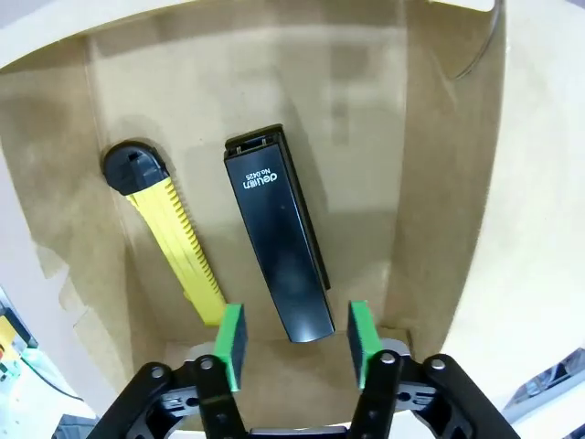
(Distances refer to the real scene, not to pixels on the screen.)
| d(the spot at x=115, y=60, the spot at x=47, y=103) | 5.4 cm. |
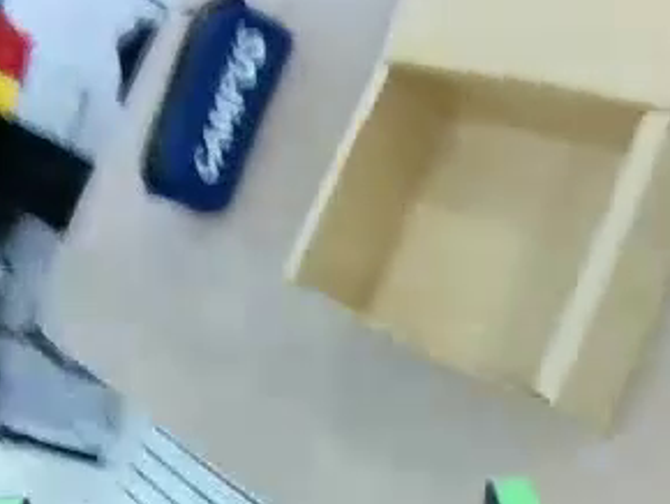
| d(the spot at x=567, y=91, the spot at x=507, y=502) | 42.6 cm. |
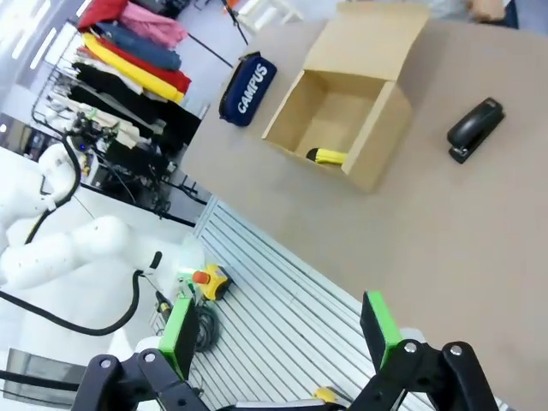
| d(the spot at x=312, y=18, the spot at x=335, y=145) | 236.4 cm. |
